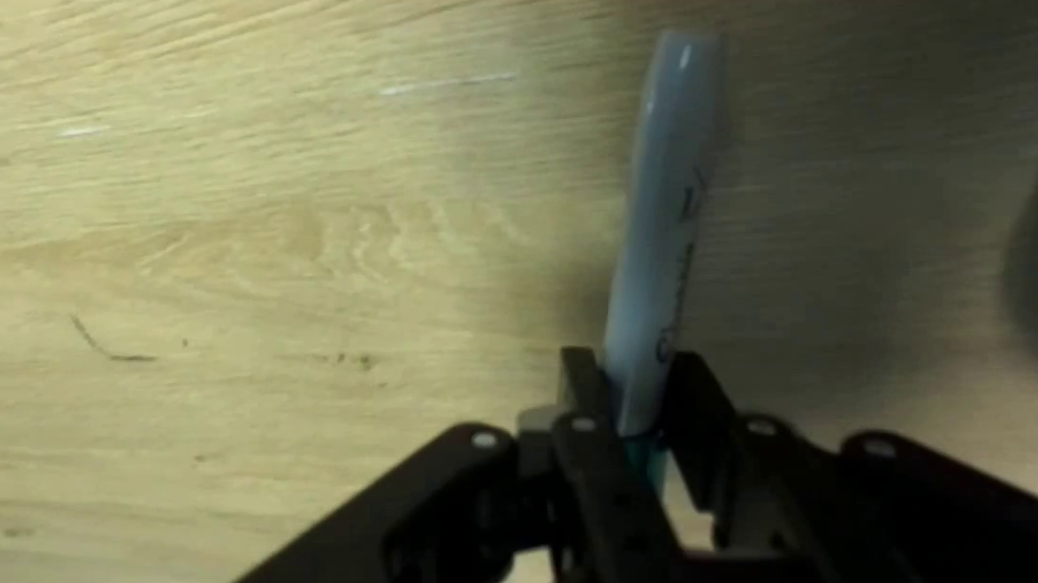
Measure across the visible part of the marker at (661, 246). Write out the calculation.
True size: about 8.3 cm
Opposite edges: (629, 437), (698, 34)
Apparent size = sqrt((698 - 629)^2 + (437 - 34)^2) = 409 px
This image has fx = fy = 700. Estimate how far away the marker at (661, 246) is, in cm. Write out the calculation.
Distance = focal length * true size / apparent size = 700 * 8.3 / 409 = 14.2 cm
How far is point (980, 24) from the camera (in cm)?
16.7
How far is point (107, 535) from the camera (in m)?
0.43
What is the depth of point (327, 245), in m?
0.25
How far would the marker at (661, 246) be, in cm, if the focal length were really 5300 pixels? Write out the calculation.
Distance = focal length * true size / apparent size = 5300 * 8.3 / 409 = 107.6 cm
